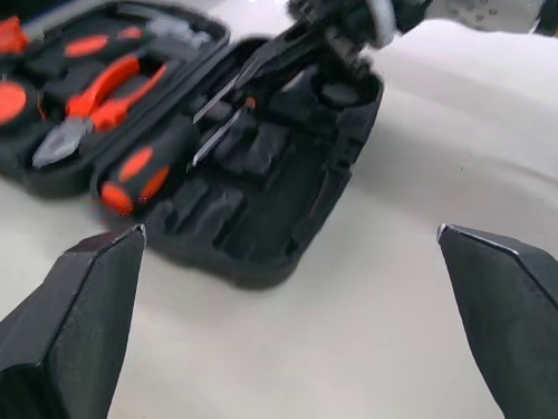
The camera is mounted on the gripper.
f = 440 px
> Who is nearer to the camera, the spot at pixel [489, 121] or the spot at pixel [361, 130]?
The spot at pixel [361, 130]
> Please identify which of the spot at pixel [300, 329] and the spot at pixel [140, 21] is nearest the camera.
The spot at pixel [300, 329]
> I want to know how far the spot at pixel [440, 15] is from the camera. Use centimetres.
31.5 cm
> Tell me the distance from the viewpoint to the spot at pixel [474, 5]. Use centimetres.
30.4 cm
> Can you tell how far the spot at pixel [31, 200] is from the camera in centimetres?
28.3 cm
